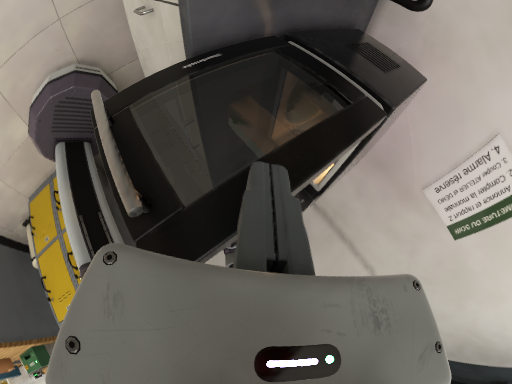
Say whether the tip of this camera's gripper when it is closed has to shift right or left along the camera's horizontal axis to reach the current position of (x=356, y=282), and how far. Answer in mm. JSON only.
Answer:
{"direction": "right", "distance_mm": 22}

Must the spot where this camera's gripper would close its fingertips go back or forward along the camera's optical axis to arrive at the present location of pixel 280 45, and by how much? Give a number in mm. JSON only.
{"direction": "forward", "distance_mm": 138}

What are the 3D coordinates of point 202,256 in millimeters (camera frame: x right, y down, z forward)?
(-41, 49, 143)

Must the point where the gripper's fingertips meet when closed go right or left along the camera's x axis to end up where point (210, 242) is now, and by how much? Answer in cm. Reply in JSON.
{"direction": "left", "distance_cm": 4.2}

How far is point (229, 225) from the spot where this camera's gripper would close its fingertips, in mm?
55

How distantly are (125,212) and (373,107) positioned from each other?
1.069ft

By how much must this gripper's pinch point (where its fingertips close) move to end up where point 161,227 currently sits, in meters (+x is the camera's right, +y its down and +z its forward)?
(-0.083, 0.049, 0.004)

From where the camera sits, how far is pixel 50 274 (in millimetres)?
626

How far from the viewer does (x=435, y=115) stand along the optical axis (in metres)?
0.445

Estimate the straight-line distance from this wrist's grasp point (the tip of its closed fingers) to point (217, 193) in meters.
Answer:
0.049

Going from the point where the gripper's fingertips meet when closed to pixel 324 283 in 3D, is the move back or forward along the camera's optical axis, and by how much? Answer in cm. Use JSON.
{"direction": "back", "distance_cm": 9.7}

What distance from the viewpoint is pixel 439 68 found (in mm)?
341

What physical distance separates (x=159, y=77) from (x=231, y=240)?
0.777 ft

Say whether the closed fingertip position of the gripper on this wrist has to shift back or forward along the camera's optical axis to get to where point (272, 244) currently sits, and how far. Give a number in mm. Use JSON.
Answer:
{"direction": "back", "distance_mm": 72}

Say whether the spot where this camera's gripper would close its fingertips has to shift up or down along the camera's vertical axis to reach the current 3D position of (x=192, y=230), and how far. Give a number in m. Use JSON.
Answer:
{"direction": "down", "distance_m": 0.050}

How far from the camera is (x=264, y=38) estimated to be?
0.291 m

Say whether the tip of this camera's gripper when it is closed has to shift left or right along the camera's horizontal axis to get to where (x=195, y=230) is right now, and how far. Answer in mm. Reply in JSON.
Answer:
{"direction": "left", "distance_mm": 54}

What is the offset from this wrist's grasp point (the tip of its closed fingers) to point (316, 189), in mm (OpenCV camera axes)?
(168, 13, 420)

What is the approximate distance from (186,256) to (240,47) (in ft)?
1.025

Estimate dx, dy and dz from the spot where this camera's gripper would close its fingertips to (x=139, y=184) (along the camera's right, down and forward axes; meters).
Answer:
(-0.112, 0.013, 0.017)
